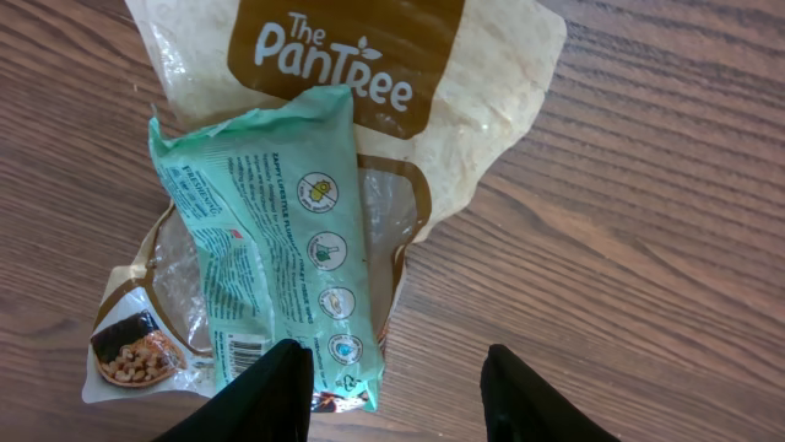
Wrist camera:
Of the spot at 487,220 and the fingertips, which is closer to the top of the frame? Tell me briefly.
The spot at 487,220 is nearer the top of the frame than the fingertips.
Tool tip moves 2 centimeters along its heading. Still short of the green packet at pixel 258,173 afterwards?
Yes
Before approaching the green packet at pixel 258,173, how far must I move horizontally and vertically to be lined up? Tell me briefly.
Approximately 4.1 centimeters to the left and 3.1 centimeters up.
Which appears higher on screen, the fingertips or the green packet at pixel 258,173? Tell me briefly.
The green packet at pixel 258,173 is higher in the photo.
